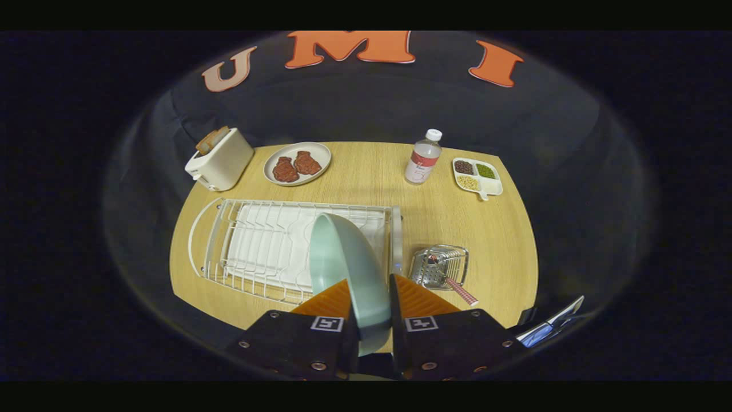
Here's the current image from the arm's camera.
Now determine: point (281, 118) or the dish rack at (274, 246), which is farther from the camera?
point (281, 118)
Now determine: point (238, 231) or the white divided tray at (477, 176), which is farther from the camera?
white divided tray at (477, 176)
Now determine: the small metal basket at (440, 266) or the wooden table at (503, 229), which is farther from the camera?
wooden table
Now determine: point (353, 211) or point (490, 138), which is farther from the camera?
point (490, 138)
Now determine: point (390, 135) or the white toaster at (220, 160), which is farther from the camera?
point (390, 135)
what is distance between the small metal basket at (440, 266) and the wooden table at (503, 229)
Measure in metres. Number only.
0.232
